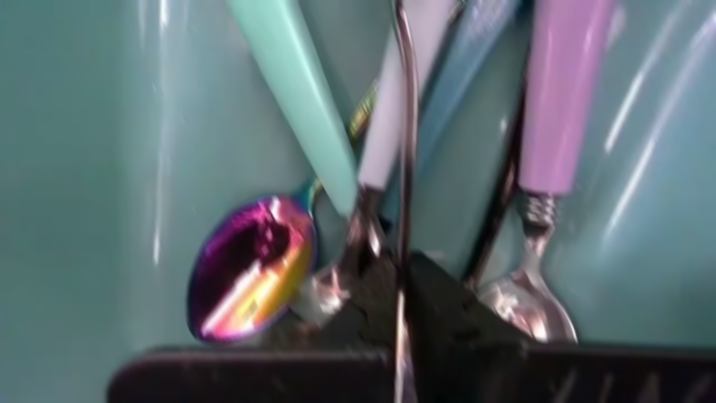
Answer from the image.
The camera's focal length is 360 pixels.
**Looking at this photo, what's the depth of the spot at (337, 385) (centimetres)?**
3.6 cm.

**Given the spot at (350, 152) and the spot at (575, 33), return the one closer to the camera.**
The spot at (575, 33).

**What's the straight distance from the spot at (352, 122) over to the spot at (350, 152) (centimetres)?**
1.1 cm.

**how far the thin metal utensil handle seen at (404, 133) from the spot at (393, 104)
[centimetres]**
0.7 cm.

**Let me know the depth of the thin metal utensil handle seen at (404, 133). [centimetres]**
8.9 cm.

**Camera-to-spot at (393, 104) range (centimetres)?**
8.7 cm.

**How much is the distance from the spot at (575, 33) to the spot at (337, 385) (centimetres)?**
8.5 cm.

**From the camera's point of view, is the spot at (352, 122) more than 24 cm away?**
No.

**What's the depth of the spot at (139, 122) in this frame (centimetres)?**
12.0 cm.

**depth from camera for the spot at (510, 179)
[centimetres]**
10.1 cm.

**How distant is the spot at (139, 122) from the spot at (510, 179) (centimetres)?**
11.9 cm.

